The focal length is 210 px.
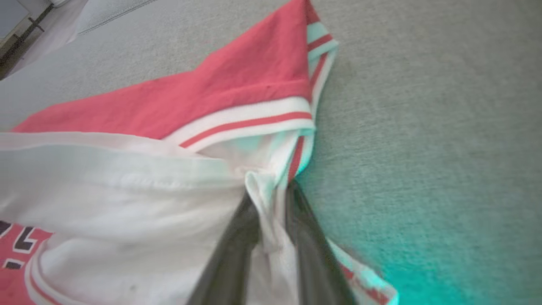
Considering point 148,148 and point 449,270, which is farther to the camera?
point 148,148

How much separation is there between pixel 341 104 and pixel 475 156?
0.197 feet

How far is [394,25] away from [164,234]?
0.544ft

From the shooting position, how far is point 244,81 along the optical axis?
103 millimetres

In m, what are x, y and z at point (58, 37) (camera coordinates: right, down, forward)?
(-1.764, -1.098, 1.613)

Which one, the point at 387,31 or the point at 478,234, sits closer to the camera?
the point at 478,234

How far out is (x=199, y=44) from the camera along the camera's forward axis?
15.9 cm

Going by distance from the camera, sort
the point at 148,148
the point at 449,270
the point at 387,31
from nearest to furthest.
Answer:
the point at 449,270 < the point at 148,148 < the point at 387,31

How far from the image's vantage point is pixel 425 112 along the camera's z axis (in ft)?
0.31

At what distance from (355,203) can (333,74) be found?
73mm

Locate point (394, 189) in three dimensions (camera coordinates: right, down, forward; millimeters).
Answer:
(51, 8, 85)

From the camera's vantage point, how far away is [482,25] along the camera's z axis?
0.11 m

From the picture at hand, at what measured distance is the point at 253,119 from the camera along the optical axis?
0.10 meters

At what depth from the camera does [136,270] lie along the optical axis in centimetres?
8.7

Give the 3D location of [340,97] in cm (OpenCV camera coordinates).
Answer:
(3.6, -3.7, 10.8)

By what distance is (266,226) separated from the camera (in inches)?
3.24

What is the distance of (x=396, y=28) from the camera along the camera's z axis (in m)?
0.12

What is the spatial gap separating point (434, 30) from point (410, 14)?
0.066 feet

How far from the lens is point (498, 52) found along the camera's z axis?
0.10 meters

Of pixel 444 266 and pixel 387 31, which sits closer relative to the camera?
pixel 444 266

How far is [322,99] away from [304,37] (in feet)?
0.10

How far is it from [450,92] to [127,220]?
6.19 inches

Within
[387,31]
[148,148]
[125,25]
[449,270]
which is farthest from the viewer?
[125,25]
